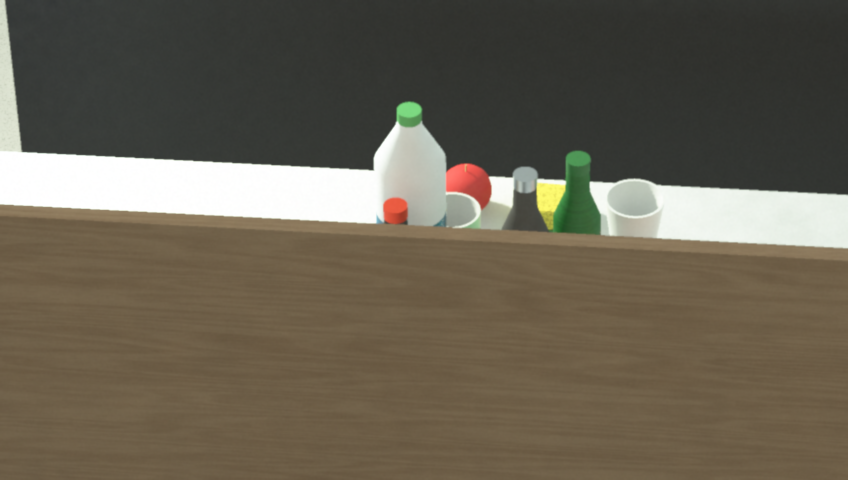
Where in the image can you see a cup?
(634, 208)

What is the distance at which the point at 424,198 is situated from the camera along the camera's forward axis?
441.9cm

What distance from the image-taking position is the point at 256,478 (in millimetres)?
4004

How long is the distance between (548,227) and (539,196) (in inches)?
1.68

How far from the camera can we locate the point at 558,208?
4.477m

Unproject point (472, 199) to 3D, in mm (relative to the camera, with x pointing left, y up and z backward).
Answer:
(-62, 52, -4584)

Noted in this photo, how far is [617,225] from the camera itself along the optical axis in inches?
180.71

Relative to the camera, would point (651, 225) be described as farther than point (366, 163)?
No

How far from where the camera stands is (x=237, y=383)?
154.04 inches

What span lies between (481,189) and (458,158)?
465 millimetres

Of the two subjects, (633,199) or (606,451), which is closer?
(606,451)

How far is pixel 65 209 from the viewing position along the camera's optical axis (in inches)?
149.44

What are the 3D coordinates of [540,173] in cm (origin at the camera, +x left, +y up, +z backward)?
(-16.7, 9.5, -513.8)

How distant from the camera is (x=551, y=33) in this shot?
4.975 metres

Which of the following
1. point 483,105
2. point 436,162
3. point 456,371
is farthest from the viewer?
point 483,105

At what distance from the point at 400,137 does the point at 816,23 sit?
795mm

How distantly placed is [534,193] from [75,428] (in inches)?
28.74

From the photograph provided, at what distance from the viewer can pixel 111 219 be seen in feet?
12.409
